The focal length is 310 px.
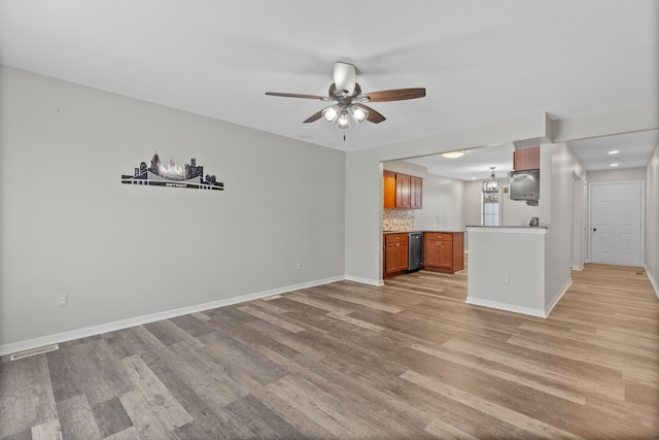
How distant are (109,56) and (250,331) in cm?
289

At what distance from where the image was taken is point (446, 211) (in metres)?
9.73

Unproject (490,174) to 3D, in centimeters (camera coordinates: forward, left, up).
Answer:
(911, -471, 133)

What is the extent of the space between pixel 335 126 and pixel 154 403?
3.78 meters

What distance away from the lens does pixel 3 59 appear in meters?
2.71

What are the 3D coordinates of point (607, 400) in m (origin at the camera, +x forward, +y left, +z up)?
(2.09, -1.86, -1.21)

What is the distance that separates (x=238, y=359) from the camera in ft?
8.94

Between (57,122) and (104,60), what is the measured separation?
91 cm

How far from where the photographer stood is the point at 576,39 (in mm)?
2338

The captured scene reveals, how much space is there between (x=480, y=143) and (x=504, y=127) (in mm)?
338

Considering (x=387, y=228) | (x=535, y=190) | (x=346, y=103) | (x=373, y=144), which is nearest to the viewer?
(x=346, y=103)

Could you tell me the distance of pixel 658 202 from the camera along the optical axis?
5.10 metres

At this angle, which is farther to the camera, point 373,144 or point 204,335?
point 373,144

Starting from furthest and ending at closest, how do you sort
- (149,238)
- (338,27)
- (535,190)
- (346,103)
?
(535,190), (149,238), (346,103), (338,27)

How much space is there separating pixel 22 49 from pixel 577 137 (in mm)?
5854

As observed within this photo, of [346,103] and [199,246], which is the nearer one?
[346,103]

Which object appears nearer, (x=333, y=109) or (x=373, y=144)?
(x=333, y=109)

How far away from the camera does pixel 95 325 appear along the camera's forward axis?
329 centimetres

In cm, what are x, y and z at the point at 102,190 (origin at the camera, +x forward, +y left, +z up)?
(333, 243, 32)

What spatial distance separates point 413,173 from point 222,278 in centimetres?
536

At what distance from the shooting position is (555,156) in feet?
14.4

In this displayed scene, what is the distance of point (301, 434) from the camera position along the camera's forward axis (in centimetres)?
178

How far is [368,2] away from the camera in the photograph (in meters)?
1.99
